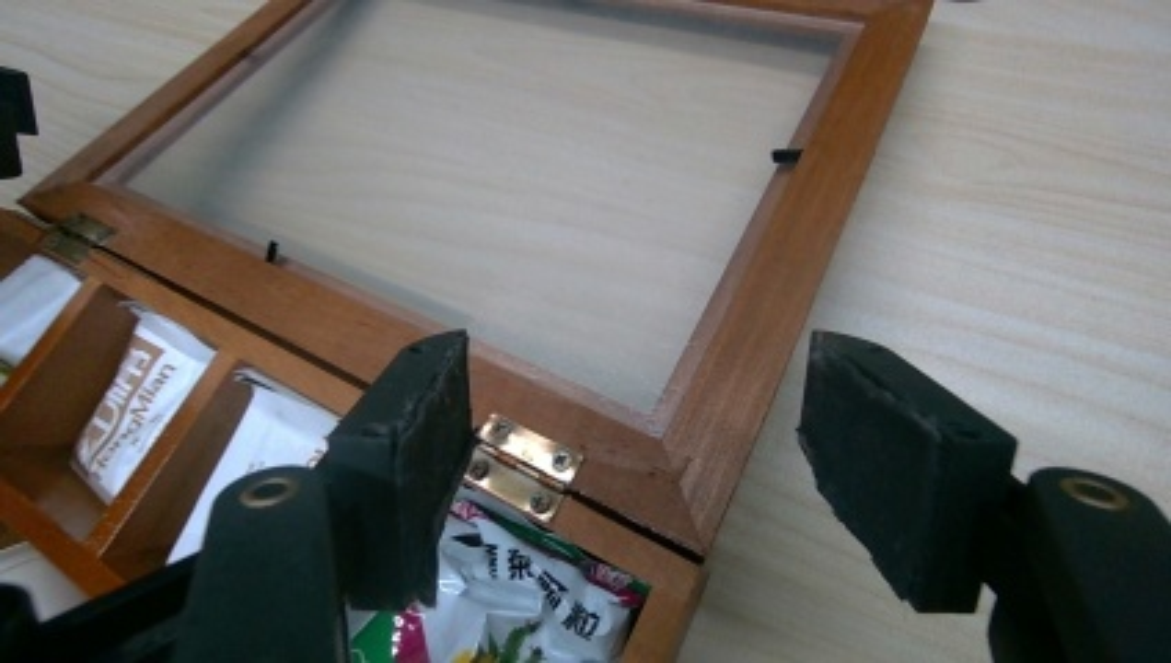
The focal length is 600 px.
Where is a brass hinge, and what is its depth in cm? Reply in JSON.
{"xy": [523, 471], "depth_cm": 12.7}
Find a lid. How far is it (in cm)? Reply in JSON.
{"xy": [501, 172], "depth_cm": 22.7}
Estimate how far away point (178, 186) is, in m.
0.268
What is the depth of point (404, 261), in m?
0.222
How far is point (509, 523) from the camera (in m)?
0.127
